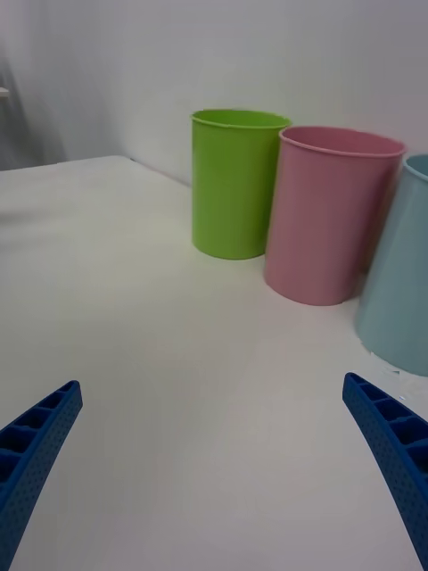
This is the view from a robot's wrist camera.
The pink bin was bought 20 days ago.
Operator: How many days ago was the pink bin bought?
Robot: The pink bin was bought 20 days ago.
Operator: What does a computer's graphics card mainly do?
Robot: It mainly creates the images that are shown on the screen.
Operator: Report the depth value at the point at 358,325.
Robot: As far as I can tell, the point at 358,325 is 18.6 inches from the camera.
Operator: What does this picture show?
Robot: Three bins, one green, one pink and one light blue, stand in a row on a white surface against a wall, with blue gripper fingers at the bottom edges.
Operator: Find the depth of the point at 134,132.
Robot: As far as I can tell, the point at 134,132 is 39.3 inches from the camera.
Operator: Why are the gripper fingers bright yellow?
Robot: They aren't yellow; they're dark blue.
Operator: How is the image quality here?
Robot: The picture is evenly lit but a little soft, without much fine detail.
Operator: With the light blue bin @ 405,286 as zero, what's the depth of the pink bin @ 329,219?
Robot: The range offset of the pink bin @ 329,219 beyond the light blue bin @ 405,286 is 2.5 inches.
